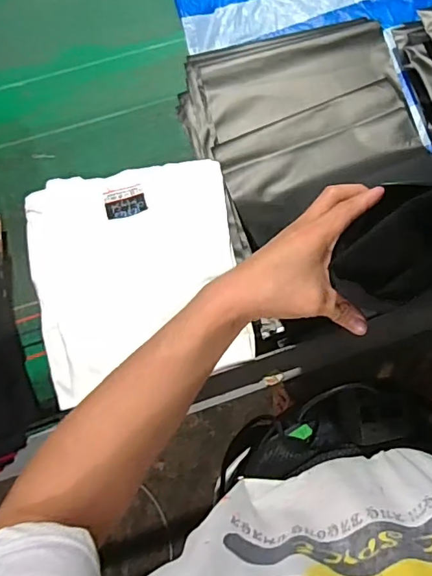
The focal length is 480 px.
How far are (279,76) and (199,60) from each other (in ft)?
0.375

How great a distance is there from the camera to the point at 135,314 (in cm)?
62.8

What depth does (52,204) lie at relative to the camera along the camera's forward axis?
25.39 inches

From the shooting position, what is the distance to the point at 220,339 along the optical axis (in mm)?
410

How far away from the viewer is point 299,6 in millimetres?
639

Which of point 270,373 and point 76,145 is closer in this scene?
point 270,373

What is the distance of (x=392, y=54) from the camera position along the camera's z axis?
1.955ft

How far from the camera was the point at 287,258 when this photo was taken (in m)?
0.395

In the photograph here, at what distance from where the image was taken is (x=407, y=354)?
134.7 cm

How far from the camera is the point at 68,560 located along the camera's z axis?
34.3cm

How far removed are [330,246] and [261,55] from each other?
36.5 cm

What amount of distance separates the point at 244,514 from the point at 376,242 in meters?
0.246

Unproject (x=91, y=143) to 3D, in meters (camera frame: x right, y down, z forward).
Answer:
(-0.153, -0.199, 0.686)

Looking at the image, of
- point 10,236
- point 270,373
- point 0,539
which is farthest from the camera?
point 10,236

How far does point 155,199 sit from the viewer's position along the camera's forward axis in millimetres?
622

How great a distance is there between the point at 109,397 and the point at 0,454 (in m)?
0.222

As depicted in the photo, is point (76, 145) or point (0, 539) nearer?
point (0, 539)

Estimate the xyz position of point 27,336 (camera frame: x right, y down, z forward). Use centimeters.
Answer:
(-20.9, 5.1, 65.3)

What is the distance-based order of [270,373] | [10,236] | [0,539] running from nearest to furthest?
[0,539] → [270,373] → [10,236]

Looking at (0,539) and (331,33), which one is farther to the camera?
(331,33)

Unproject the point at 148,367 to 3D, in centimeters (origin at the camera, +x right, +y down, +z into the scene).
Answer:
(-4.4, 5.8, 40.2)

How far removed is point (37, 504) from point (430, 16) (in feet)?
1.991

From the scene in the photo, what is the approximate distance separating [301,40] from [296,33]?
19mm
